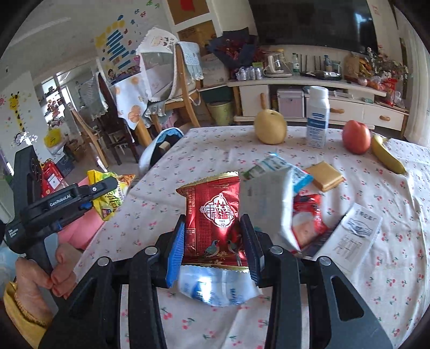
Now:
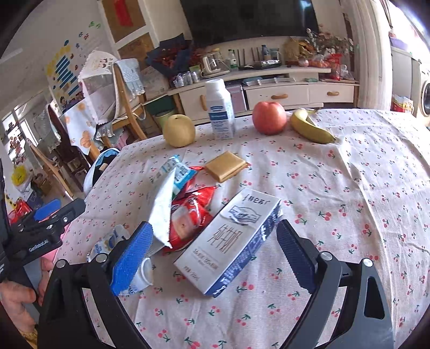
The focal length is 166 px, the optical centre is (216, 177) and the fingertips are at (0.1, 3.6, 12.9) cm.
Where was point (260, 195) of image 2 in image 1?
[368, 212]
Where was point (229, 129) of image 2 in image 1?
[322, 139]
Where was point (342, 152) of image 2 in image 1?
[409, 185]
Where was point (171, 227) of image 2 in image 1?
[292, 231]
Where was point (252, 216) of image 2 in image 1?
[366, 230]
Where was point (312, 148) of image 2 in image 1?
[390, 176]
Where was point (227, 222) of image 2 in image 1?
[347, 233]
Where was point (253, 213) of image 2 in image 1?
[366, 227]
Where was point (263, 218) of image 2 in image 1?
[374, 233]
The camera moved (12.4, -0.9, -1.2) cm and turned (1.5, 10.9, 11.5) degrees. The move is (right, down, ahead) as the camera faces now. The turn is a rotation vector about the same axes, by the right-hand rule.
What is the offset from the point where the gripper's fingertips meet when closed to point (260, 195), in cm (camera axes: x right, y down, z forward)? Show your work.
Same point in image 1: (368, 212)
Lens distortion: too large to triangulate
Estimated depth ≈ 19.5 cm
Right of the camera ≈ 5.4 cm
Down from the camera ≈ 2.1 cm
From the fingertips = (right, down, depth) - fingertips = (5.4, 2.1, 19.5) - (0.1, 3.6, 12.9) = (5.3, -1.5, 6.6) cm
Between the fingers? no
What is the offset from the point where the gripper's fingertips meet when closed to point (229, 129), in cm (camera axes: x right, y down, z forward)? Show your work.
Same point in image 1: (322, 139)
Lens distortion: too large to triangulate
Estimated depth ≈ 35.5 cm
Right of the camera ≈ 2.9 cm
Down from the camera ≈ -10.6 cm
From the fingertips = (right, down, depth) - fingertips = (2.9, -10.6, 35.5) - (0.1, 3.6, 12.9) = (2.8, -14.2, 22.6) cm
Between the fingers? no
